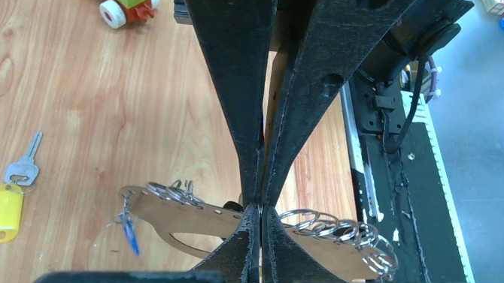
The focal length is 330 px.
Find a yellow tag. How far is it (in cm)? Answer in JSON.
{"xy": [7, 197], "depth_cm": 26.8}
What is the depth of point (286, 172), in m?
0.133
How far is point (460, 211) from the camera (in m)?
0.397
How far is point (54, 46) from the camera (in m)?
0.334
